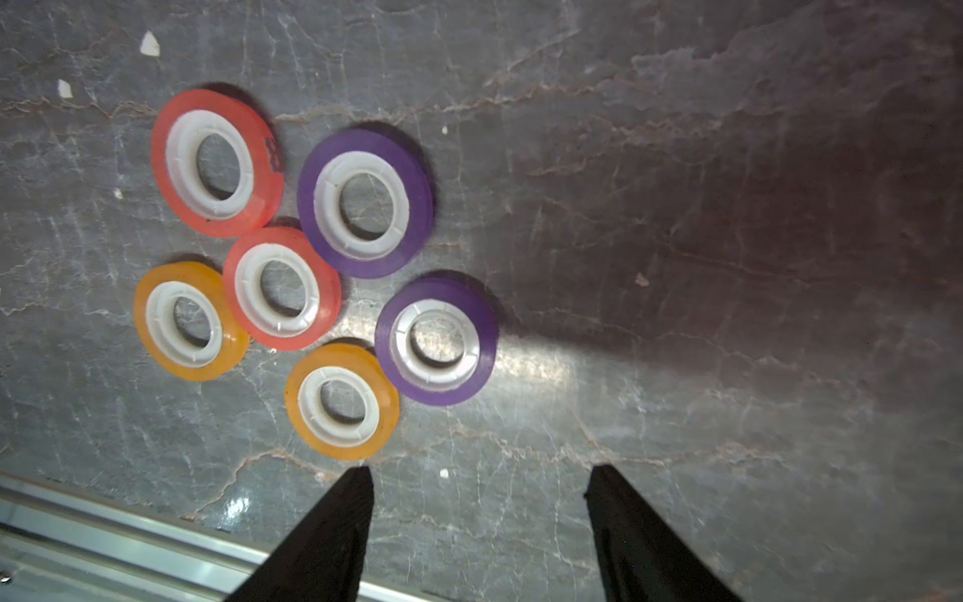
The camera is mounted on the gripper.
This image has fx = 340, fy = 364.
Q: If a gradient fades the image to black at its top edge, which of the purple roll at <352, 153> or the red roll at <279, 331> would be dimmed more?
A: the purple roll
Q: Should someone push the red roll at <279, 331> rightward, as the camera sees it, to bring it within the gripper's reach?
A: yes
